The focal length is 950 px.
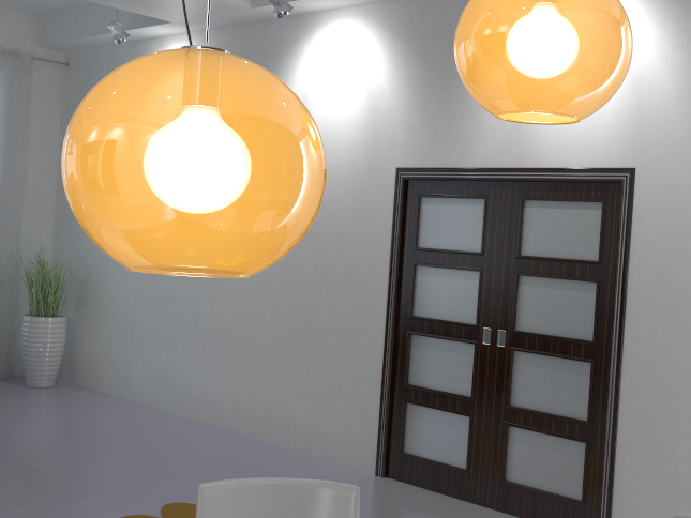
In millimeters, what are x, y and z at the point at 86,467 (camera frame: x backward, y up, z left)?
(-6180, -1324, 1645)

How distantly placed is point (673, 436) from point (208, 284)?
4.09 m

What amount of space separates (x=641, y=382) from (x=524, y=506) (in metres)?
1.09

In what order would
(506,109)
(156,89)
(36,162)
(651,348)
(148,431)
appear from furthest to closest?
(36,162), (148,431), (651,348), (506,109), (156,89)

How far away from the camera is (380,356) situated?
6368 millimetres

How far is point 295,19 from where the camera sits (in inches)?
279

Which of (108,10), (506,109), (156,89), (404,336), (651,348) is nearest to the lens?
(156,89)

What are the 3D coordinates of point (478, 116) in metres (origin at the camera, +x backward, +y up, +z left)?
(-5.84, 0.89, -0.82)

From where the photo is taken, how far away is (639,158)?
5045 mm

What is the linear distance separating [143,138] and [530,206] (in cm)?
463

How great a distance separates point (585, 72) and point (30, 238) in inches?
333

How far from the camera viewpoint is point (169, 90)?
118cm

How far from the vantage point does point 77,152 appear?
122 cm

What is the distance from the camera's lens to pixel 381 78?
644 centimetres

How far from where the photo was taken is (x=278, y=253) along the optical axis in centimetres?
129

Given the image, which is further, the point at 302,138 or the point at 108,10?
the point at 108,10

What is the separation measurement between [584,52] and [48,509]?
442cm

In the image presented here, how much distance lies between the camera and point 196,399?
7.82 metres

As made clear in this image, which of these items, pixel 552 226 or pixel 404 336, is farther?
pixel 404 336

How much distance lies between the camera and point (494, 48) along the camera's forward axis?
177 cm

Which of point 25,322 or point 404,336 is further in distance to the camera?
point 25,322

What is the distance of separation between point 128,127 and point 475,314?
190 inches

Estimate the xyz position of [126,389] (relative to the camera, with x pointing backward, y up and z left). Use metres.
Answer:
(-8.55, -1.15, 1.93)
